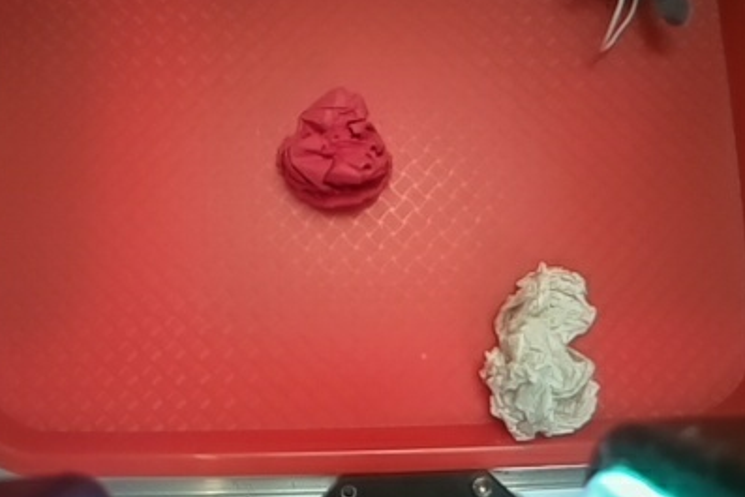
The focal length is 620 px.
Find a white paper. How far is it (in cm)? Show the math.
Pixel: (545, 351)
Endpoints: (535, 271), (543, 436)
Span in the image = √((543 − 535)² + (436 − 271)²) = 165 px
Physical span ≈ 7.6 cm
Depth = focal length × physical span / span in the image = 620 × 7.6 / 165 = 28.6 cm
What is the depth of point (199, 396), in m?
0.294
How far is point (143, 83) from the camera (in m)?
0.303
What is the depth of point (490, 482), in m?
0.274
